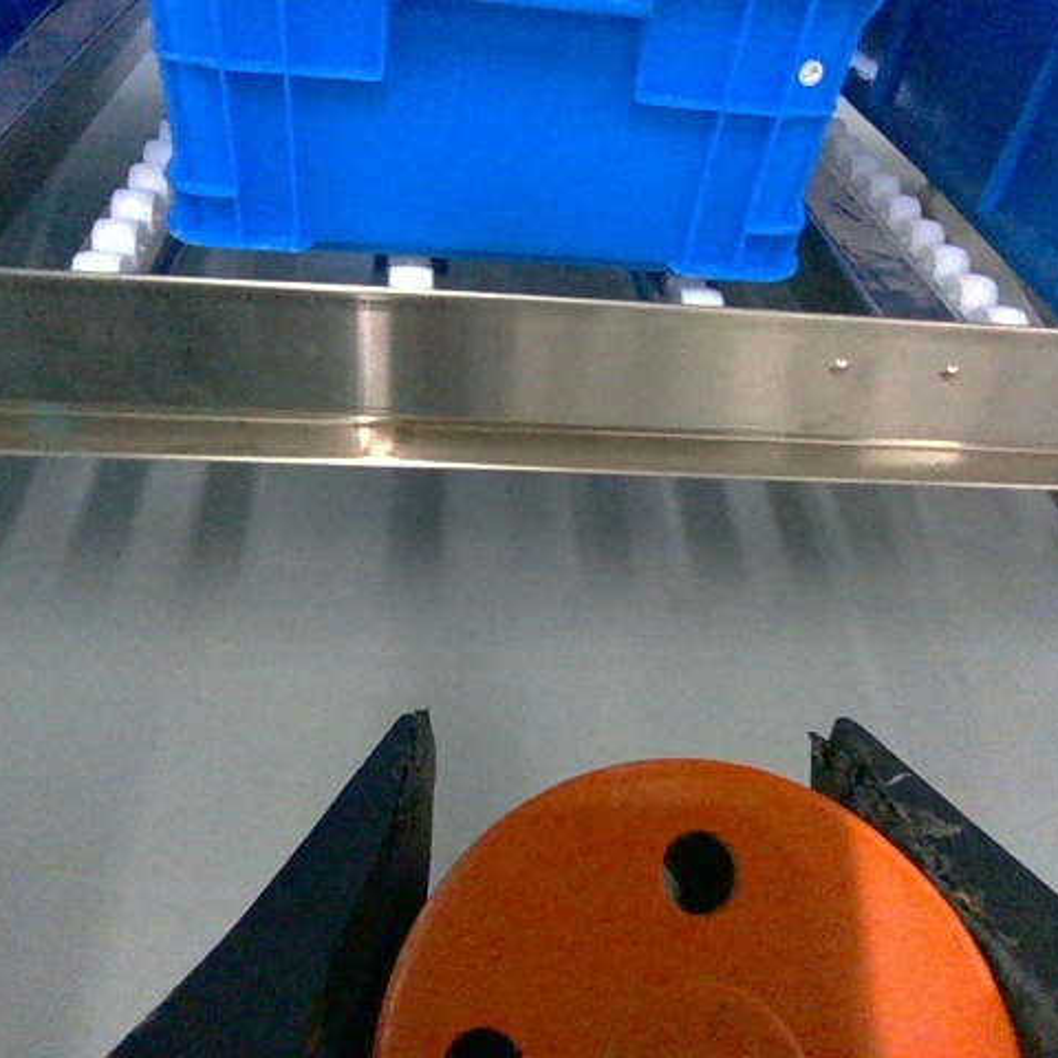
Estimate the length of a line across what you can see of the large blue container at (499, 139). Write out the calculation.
Real span ≈ 29.5 cm
Opposite edges: (175, 139), (821, 139)
Apparent span = 821 − 175 = 646 px
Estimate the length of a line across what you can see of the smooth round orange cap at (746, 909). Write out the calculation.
Real span ≈ 4.1 cm
Opposite edges: (426, 909), (948, 909)
Apparent span = 948 − 426 = 522 px
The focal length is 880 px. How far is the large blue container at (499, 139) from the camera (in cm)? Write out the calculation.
Distance = focal length × real span / apparent span = 880 × 29.5 / 646 = 40.2 cm
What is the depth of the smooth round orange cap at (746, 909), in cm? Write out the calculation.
Distance = focal length × real span / apparent span = 880 × 4.1 / 522 = 6.9 cm
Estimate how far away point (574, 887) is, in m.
0.066
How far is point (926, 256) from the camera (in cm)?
51.6
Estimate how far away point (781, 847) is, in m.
0.070
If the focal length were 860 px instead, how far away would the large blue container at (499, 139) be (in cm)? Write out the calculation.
Distance = focal length × real span / apparent span = 860 × 29.5 / 646 = 39.3 cm
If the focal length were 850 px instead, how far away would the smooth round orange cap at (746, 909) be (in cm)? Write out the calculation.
Distance = focal length × real span / apparent span = 850 × 4.1 / 522 = 6.7 cm
